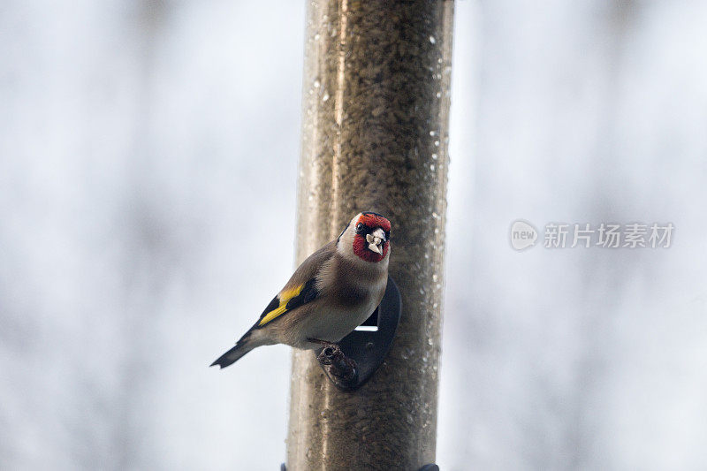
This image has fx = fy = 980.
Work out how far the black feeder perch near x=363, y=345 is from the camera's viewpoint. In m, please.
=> Around 0.512 m.
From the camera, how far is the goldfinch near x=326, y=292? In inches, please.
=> Looks like 18.6 in.
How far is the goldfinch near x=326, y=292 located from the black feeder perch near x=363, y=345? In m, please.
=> Best guess: 0.054 m.
